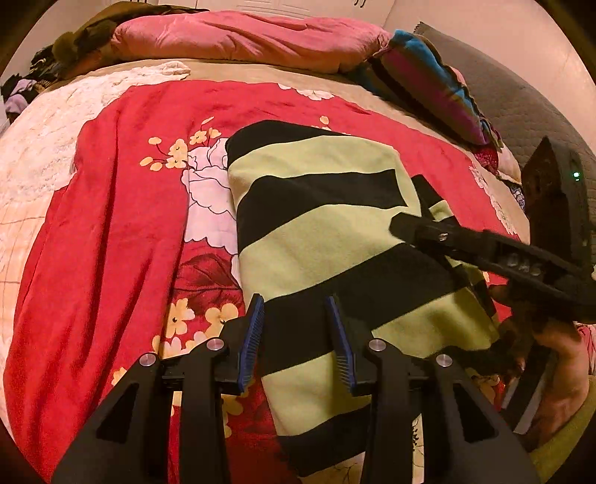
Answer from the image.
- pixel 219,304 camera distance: 151 mm
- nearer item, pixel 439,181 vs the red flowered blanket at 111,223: the red flowered blanket at 111,223
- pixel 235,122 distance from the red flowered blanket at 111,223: 199 mm
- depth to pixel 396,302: 121 mm
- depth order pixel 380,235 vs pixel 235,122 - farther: pixel 235,122
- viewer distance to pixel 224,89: 304 mm
